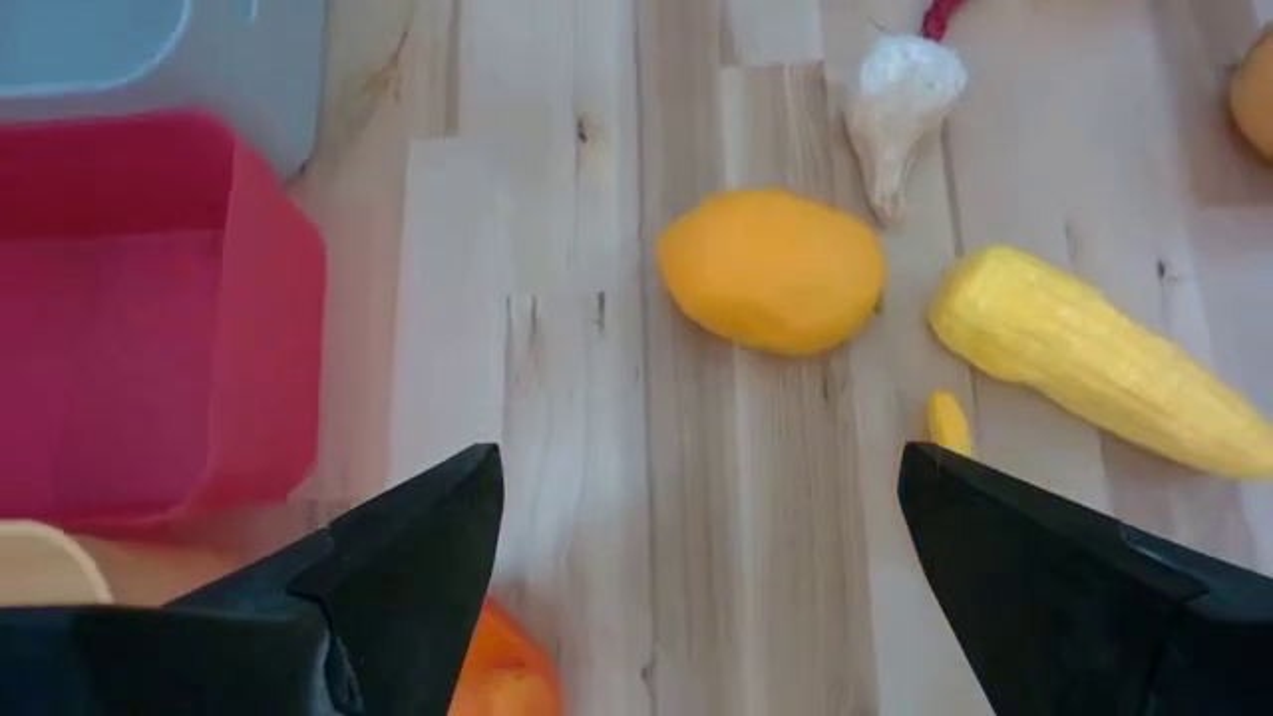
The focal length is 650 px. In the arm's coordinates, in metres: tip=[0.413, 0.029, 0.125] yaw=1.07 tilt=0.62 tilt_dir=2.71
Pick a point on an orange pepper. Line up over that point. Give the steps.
Orange pepper: at (510, 687)
Going straight down, the gripper lands at: (691, 510)
Offset right in the picture ≈ -0.051 m
Offset up in the picture ≈ -0.050 m
Picture right, in the arm's axes = (cos(yaw), sin(yaw)) = (cos(1.07), sin(1.07)) = (0.480, 0.877)
Picture up, in the arm's axes = (-sin(yaw), cos(yaw)) = (-0.877, 0.480)
Move = offset right * picture right + offset up * picture up = -0.051 * (0.480, 0.877) + (-0.050) * (-0.877, 0.480) = (0.019, -0.069) m
New position = tip + move = (0.413, 0.029) + (0.019, -0.069) = (0.432, -0.040) m
Length of the move = sqrt(0.019^2 + (-0.069)^2) = 0.072 m
Lined up before the move (within 0.02 m)? 0.072 >= 0.02, so no
